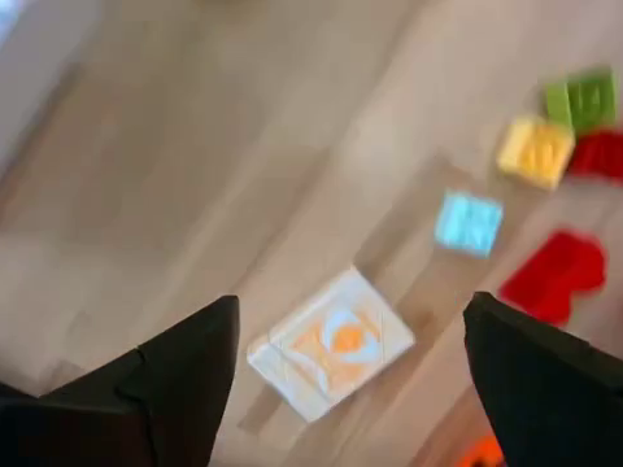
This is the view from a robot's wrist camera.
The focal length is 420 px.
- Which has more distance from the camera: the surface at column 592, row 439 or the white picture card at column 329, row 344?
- The white picture card at column 329, row 344.
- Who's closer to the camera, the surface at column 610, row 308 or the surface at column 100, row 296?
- The surface at column 100, row 296.
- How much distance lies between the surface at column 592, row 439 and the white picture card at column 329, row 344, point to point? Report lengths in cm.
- Approximately 21.5 cm.
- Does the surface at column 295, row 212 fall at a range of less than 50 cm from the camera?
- Yes.
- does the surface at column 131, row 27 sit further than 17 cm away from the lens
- Yes.
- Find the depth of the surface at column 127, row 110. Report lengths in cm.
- Approximately 24.4 cm.
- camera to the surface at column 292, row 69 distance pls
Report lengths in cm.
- Approximately 24.8 cm.
